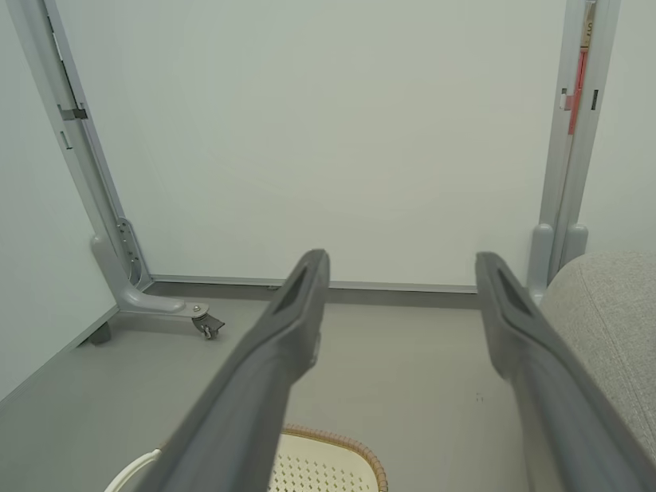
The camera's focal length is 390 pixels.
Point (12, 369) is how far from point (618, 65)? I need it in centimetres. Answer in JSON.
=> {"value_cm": 116.1}
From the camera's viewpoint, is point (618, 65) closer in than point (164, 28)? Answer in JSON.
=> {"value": true}
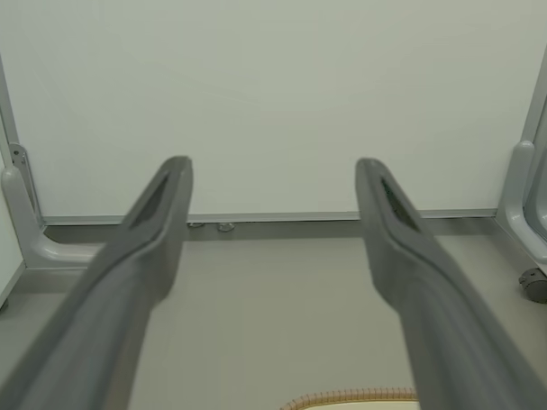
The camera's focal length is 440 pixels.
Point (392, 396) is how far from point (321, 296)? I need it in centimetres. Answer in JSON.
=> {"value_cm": 32.9}
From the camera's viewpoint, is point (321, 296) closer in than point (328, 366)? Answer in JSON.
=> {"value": false}
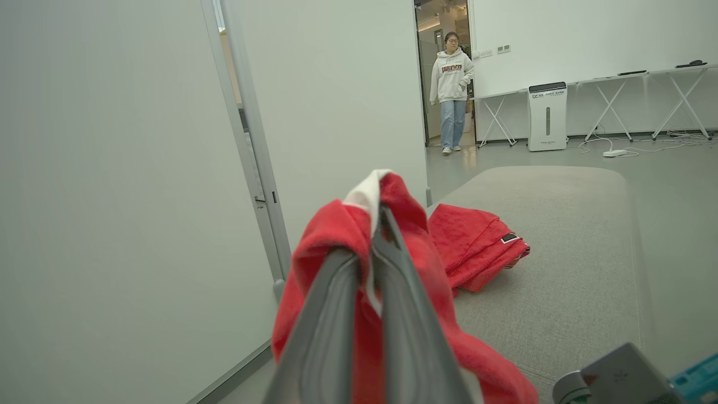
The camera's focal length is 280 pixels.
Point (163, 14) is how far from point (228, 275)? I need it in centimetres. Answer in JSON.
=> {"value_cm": 61.9}
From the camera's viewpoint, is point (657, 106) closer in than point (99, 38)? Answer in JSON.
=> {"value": false}
